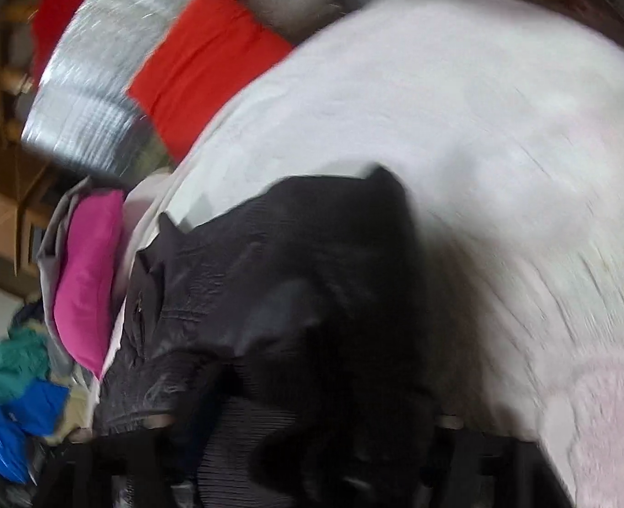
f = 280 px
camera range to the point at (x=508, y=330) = 3.3in.
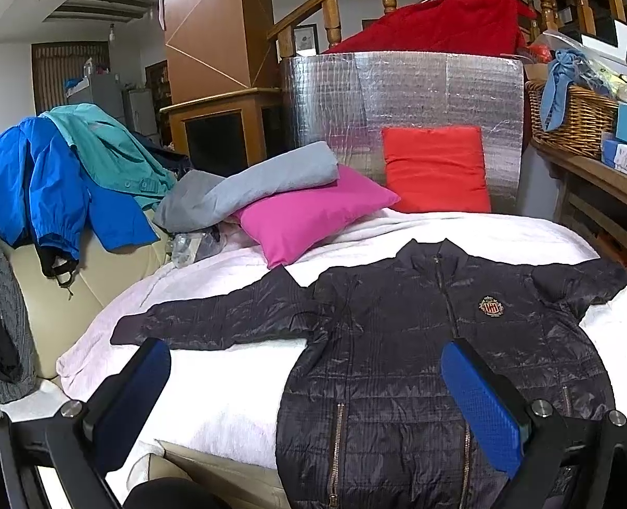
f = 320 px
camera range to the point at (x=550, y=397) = 12.8in.
